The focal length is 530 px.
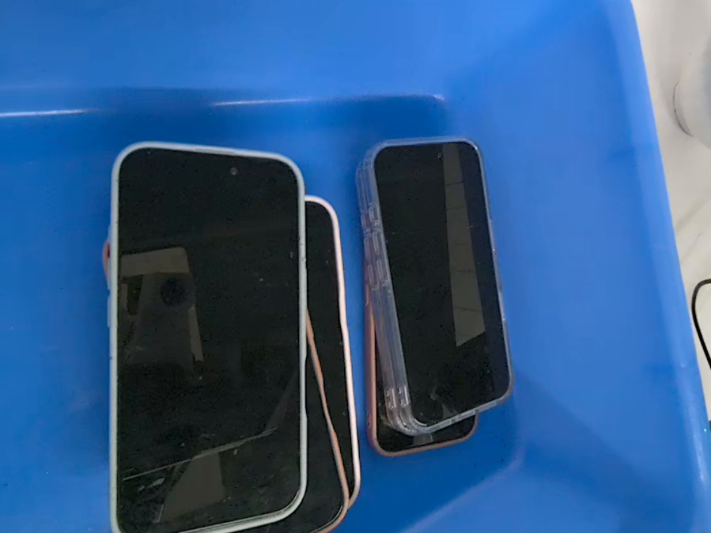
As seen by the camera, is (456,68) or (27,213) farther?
(456,68)

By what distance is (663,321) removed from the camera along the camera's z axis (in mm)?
251

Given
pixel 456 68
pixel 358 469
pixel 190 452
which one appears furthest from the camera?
pixel 456 68

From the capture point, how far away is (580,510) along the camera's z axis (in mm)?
292

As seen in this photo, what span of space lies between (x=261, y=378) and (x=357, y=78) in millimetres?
154

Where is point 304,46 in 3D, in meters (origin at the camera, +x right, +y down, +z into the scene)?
(-0.020, -0.093, 0.244)

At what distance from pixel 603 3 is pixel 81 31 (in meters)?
0.221

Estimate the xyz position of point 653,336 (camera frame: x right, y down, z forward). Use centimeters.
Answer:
(15.5, 3.4, 25.6)

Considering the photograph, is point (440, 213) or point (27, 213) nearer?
point (27, 213)

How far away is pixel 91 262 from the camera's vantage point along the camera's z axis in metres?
0.254

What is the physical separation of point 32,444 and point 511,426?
0.847 ft

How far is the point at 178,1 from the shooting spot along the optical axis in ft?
0.632

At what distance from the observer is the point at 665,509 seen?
26.5 centimetres

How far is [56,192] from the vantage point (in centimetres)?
24.8

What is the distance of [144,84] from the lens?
24.3 cm

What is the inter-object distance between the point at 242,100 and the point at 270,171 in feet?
0.170

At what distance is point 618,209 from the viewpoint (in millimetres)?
259

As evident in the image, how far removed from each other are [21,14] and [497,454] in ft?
1.040

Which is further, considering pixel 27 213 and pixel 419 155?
pixel 419 155

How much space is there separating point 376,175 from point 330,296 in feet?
0.214

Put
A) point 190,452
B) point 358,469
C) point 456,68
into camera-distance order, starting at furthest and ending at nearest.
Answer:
point 456,68, point 358,469, point 190,452

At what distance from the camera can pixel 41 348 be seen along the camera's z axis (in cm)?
24.6

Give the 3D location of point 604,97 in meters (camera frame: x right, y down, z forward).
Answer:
(0.128, -0.080, 0.253)
